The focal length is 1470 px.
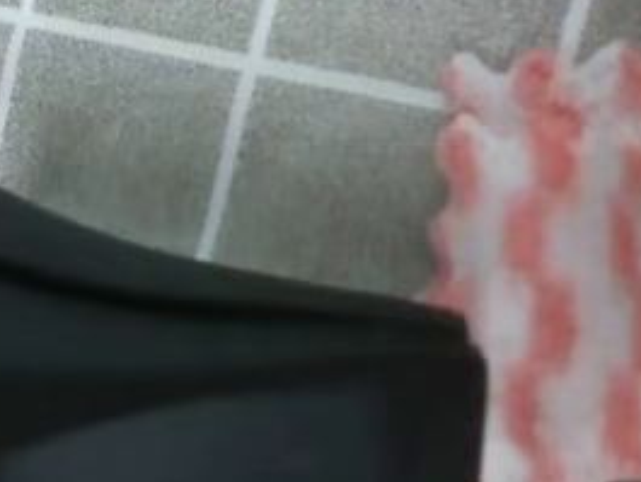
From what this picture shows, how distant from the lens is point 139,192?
0.233 meters

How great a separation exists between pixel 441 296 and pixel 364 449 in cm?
5.6

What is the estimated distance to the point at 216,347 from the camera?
0.147 m

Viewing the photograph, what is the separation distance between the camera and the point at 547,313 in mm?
198

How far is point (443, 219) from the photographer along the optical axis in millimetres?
207

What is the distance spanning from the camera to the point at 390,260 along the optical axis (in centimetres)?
21.1

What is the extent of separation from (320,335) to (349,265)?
6.3cm

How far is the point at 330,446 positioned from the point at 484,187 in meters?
0.063

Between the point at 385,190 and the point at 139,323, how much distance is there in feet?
0.243

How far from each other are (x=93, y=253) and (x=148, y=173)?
81 millimetres

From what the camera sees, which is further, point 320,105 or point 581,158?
point 320,105

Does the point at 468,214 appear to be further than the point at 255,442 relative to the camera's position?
Yes

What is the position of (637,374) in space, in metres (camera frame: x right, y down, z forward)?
(0.039, 0.017, 0.190)

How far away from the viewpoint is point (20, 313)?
141 mm

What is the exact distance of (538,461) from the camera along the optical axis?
19.6cm

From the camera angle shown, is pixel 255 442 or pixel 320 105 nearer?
pixel 255 442

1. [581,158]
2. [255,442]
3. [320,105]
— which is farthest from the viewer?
[320,105]

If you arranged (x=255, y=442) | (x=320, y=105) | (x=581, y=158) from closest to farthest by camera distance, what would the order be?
(x=255, y=442) → (x=581, y=158) → (x=320, y=105)

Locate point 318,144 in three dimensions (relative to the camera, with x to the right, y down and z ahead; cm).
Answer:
(0.0, -1.4, 21.8)

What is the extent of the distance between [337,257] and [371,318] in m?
0.060

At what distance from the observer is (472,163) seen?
0.667 feet

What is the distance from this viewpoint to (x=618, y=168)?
192 millimetres

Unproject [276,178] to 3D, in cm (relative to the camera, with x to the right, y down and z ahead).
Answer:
(-0.6, -0.9, 22.1)
